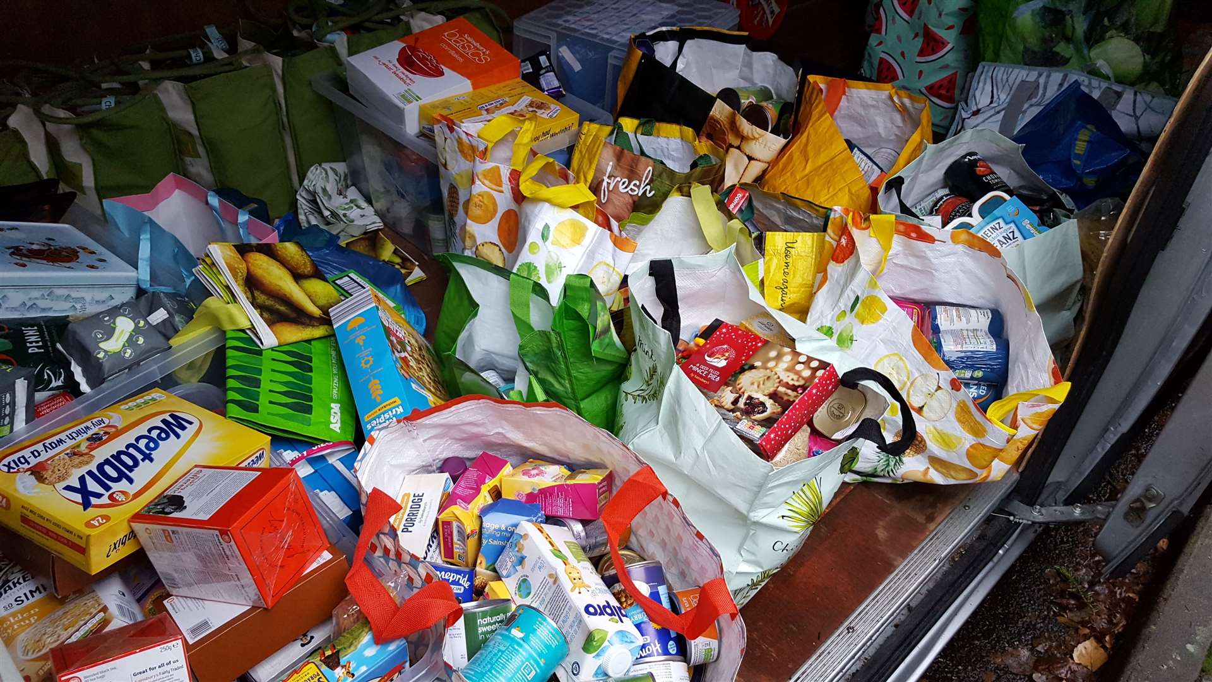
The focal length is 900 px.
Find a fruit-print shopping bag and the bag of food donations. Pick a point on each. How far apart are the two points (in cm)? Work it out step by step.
Fruit-print shopping bag: pixel (913, 357), depth ≈ 106.0 cm
Bag of food donations: pixel (745, 404), depth ≈ 102.1 cm
Gap across the image ≈ 20.9 cm
Depth gap = 106.0 - 102.1 = 3.9 cm
Total distance = √(gap across the image² + depth gap²) = √(20.9² + 3.9²) = 21.3 cm
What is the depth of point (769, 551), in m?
1.011
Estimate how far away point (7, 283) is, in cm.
105.5
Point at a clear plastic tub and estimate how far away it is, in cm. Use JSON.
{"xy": [399, 161], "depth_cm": 158.7}
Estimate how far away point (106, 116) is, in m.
1.390
